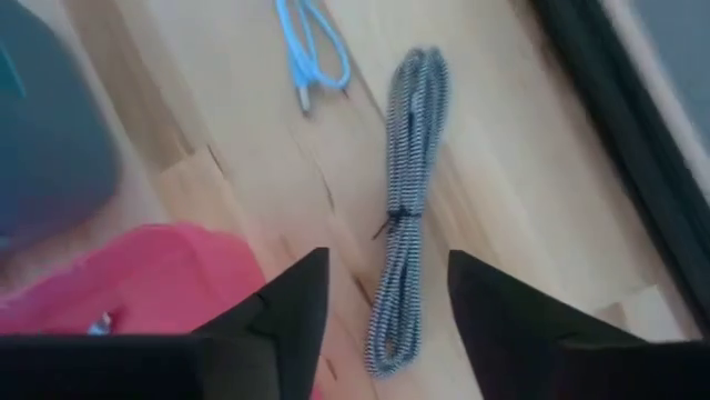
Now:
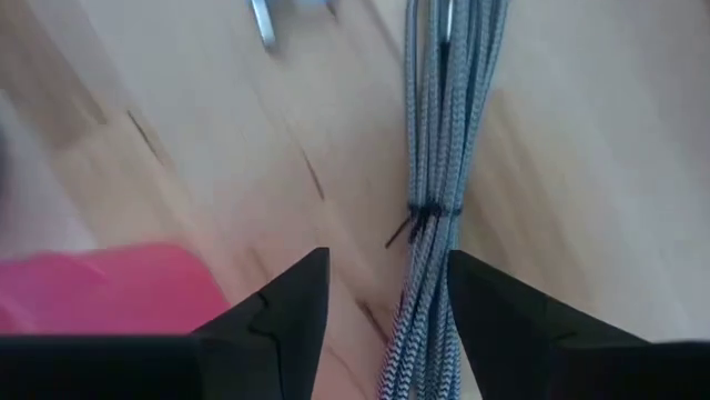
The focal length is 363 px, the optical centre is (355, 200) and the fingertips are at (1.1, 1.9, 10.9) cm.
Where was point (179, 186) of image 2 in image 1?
[237, 195]
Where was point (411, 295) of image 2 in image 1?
[387, 272]
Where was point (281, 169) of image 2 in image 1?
[307, 186]
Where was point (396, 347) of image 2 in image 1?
[375, 312]
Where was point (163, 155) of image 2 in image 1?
[229, 174]
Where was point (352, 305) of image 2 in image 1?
[349, 280]
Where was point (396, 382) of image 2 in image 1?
[376, 336]
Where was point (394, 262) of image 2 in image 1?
[377, 250]
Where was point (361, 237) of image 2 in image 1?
[357, 232]
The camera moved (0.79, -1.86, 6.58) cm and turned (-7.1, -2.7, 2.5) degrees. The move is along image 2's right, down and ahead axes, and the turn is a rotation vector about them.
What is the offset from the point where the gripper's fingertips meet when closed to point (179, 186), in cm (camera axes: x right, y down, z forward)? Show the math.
Match in image 1: (237, 195)
Lens distortion: small
Without the rotation = (237, 195) rotated by (7.1, 2.7, -2.5) degrees = (254, 155)
Parallax in x = 254 − 179 = 75 px
Pixels from centre = 254 − 355 = -101 px
Depth = (focal length × move right − pixels from centre × move ahead) / parallax = (363 × 0.79 − (-101) × 6.58) / 75 = (286.77 − (-664.58)) / 75 = 951.35 / 75 = 12.7 cm
Right of the camera = (x − centre x) × depth / focal length = (179 − 355) × 12.7 / 363 = -6.2 cm
Down from the camera = (y − centre y) × depth / focal length = (186 − 200) × 12.7 / 363 = -0.5 cm
Offset = (right, down, depth) − fingertips = (-6.2, -0.5, 12.7) − (1.1, 1.9, 10.9) = (-7.3, -2.4, 1.8) cm
Between the fingers? no
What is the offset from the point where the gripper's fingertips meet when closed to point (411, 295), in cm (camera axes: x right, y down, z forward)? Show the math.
Match in image 1: (387, 272)
Lens distortion: small
Without the rotation = (387, 272) rotated by (7.1, 2.7, -2.5) degrees = (406, 225)
Parallax in y = 225 − 295 = -70 px
Pixels from centre = 225 − 200 = 25 px
Depth = (focal length × move down − pixels from centre × move ahead) / parallax = (363 × (-1.86) − 25 × 6.58) / (-70) = (-675.18 − 164.5) / (-70) = -839.68 / (-70) = 12.0 cm
Right of the camera = (x − centre x) × depth / focal length = (411 − 355) × 12.0 / 363 = 1.9 cm
Down from the camera = (y − centre y) × depth / focal length = (295 − 200) × 12.0 / 363 = 3.1 cm
Offset = (right, down, depth) − fingertips = (1.9, 3.1, 12.0) − (1.1, 1.9, 10.9) = (0.8, 1.2, 1.1) cm
Between the fingers? maybe
